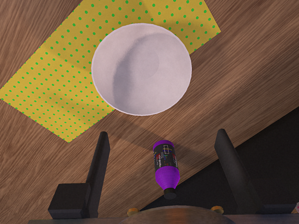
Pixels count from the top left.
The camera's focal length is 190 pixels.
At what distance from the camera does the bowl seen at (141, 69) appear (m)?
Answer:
0.439 m
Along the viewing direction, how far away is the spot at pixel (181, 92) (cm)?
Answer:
41.3 cm
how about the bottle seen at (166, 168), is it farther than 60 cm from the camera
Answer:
nope
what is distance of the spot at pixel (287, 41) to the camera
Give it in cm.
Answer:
42.1 cm
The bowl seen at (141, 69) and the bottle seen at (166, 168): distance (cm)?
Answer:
25.5 cm
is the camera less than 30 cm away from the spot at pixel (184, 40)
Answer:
nope
